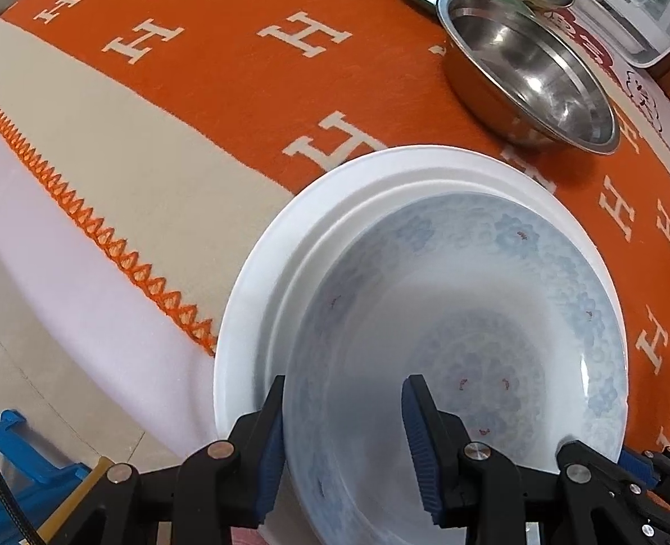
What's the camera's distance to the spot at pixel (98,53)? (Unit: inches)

The spot at pixel (98,53) sits about 6.4 inches away.

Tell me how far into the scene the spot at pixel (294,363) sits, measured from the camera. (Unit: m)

I'd say 0.105 meters.

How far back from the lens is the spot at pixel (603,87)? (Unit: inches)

The spot at pixel (603,87) sits about 11.0 inches away.

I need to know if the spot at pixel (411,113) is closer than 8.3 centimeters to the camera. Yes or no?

no

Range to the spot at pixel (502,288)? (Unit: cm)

14.6 centimeters or so.

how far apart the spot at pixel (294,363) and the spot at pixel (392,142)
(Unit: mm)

About 130 millimeters, straight-line.

